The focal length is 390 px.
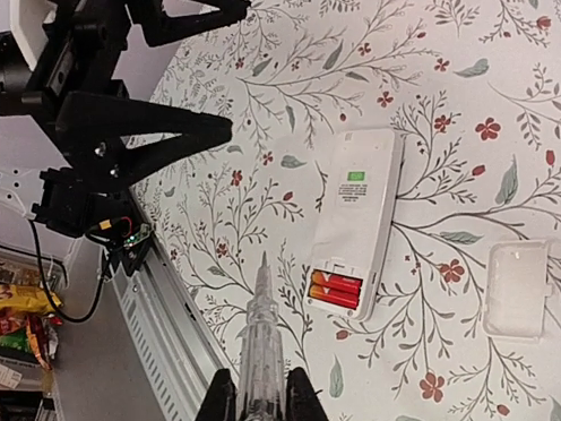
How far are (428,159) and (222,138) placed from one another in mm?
153

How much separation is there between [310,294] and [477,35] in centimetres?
23.3

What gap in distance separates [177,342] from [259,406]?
35.8cm

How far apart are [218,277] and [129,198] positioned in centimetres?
26.8

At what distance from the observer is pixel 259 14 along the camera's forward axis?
467mm

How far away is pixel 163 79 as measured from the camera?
24.82 inches

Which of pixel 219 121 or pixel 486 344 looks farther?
pixel 486 344

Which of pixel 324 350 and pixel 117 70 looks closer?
pixel 324 350

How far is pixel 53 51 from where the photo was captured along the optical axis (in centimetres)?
16.0

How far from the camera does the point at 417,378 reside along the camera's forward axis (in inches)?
8.67

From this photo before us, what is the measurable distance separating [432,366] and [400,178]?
0.430ft

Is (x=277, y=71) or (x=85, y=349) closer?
(x=277, y=71)

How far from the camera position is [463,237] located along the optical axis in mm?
226

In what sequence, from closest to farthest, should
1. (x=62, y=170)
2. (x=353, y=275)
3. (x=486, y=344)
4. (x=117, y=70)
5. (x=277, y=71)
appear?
(x=486, y=344) < (x=353, y=275) < (x=277, y=71) < (x=62, y=170) < (x=117, y=70)

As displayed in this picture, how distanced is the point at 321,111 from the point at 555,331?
10.21 inches

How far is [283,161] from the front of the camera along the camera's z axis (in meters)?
0.36

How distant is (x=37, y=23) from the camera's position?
147mm

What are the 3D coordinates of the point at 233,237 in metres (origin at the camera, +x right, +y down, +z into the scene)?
(-0.046, 0.026, 0.382)

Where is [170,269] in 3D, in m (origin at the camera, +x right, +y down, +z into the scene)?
(-0.132, 0.073, 0.450)

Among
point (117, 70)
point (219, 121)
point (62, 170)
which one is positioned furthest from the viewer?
point (117, 70)

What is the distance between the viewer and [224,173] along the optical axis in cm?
42.0

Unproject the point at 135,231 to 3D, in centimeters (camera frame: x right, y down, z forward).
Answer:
(-20.1, 3.1, 51.0)

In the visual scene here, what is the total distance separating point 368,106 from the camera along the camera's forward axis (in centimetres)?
30.6
